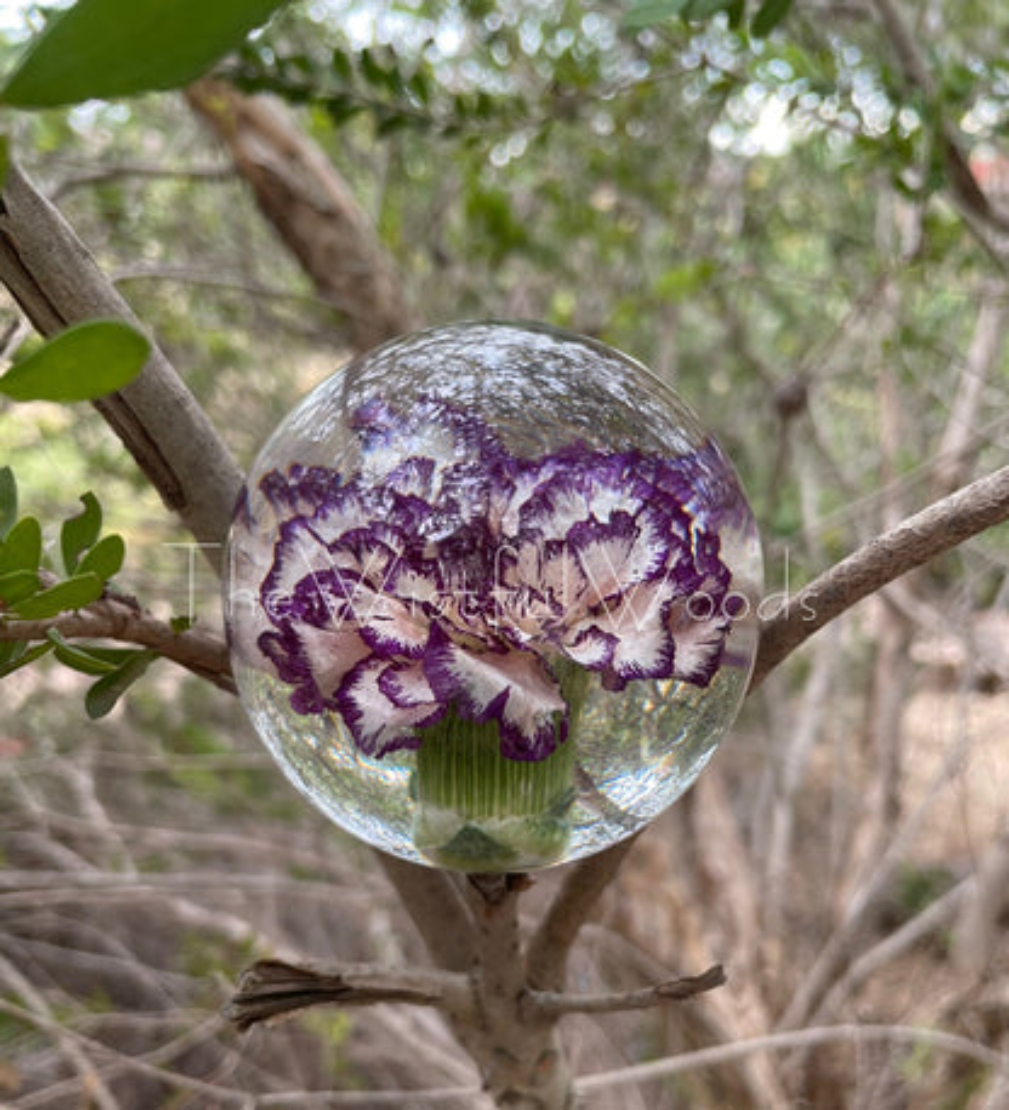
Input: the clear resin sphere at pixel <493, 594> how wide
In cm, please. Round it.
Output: 8 centimetres
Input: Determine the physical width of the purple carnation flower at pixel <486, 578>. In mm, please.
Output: 65 millimetres
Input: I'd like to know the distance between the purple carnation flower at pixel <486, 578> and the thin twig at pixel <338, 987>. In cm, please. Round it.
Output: 9 centimetres
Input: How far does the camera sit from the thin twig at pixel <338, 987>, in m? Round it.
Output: 0.31 metres
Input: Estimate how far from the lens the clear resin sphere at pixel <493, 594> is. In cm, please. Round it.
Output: 25 centimetres
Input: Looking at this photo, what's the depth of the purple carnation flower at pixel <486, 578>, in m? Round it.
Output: 0.25 metres
